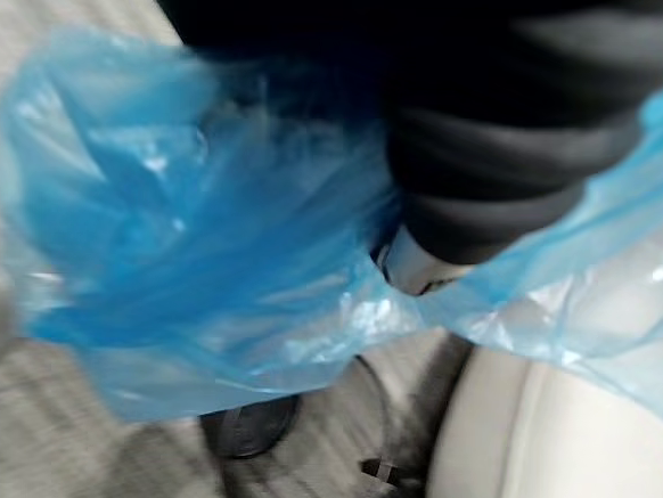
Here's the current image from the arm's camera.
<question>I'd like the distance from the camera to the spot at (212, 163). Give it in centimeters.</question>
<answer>11.2</answer>
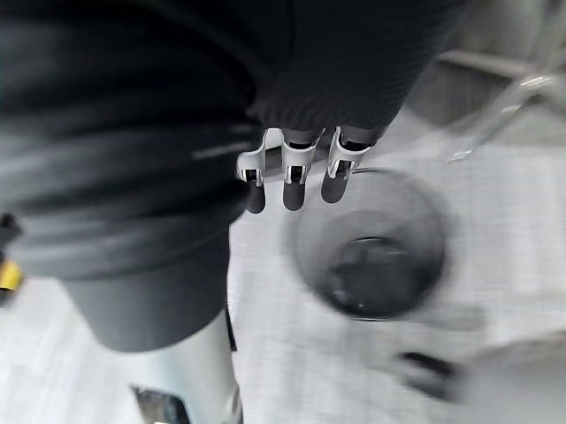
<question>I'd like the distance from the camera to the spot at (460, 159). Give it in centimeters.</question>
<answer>56.1</answer>
